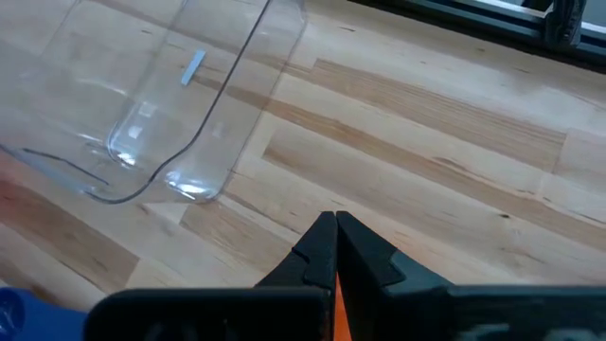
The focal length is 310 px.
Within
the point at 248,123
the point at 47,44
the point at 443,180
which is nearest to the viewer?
the point at 443,180

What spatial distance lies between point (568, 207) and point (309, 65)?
9.94 inches

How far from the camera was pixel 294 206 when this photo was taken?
27.6 centimetres

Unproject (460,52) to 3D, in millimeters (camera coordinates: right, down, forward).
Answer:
(140, -110, 281)

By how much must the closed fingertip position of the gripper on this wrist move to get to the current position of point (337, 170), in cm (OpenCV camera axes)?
(1.5, -2.0, 16.7)

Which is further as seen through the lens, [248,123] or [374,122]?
[248,123]

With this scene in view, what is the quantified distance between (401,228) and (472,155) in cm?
8.7

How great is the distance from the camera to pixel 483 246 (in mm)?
243

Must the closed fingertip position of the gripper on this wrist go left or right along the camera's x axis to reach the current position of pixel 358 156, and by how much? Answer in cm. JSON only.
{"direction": "right", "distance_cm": 3.4}

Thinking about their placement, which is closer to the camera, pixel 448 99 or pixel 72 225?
pixel 448 99

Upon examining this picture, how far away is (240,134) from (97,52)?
0.710 ft

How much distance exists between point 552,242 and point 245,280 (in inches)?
9.84

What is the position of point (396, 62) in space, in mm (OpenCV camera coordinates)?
(83, -103, 290)

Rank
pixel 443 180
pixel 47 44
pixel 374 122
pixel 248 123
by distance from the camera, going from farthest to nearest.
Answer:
pixel 47 44
pixel 248 123
pixel 374 122
pixel 443 180

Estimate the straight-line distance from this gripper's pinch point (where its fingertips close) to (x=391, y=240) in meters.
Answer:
0.162

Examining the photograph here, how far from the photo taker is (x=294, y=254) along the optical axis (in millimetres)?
72

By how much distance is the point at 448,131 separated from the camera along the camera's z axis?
26.8 cm

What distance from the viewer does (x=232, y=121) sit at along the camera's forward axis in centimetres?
30.5

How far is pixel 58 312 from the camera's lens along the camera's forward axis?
0.270 meters

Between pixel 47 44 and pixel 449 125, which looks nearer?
pixel 449 125

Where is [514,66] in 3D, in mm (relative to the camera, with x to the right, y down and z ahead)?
(183, -93, 270)

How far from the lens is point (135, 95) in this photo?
13.09 inches

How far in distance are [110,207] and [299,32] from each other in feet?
0.861

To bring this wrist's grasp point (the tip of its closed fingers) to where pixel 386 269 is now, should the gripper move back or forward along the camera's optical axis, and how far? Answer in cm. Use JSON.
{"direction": "back", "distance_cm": 4.4}

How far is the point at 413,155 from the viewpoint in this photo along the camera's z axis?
10.55 inches

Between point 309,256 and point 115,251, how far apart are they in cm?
29.8

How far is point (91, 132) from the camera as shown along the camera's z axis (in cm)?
33.2
